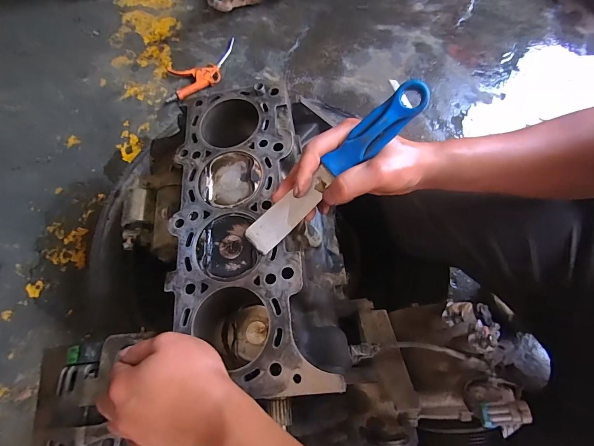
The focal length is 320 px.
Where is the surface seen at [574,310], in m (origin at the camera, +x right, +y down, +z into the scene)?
(0.340, 0.107, 0.395)

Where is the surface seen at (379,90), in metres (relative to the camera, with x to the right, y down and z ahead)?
(0.208, -0.336, 0.813)

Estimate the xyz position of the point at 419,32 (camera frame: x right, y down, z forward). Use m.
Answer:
(0.334, -0.517, 0.872)

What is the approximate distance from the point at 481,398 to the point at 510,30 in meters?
0.99

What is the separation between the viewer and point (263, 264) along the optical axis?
1.042 feet

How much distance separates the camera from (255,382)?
279 mm

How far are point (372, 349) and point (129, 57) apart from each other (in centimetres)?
90.3

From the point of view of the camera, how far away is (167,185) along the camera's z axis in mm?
503

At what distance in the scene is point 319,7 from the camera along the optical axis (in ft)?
2.92

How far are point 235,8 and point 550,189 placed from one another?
2.890ft

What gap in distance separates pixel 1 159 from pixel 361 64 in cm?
90.0

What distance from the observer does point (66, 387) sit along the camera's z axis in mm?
359

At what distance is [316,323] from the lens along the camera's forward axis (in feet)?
1.33

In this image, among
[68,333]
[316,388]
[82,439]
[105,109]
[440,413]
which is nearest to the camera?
[316,388]

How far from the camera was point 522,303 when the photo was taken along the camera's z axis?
0.43 m

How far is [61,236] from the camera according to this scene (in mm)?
707

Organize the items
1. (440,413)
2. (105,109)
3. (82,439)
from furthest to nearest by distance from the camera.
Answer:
(105,109)
(440,413)
(82,439)

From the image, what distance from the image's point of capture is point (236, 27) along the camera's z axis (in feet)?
2.83

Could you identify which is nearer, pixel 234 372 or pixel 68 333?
pixel 234 372

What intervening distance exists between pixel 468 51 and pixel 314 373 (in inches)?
37.09

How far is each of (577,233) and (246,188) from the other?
1.315 ft

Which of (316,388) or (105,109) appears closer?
(316,388)

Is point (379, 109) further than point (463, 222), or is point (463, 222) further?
point (463, 222)
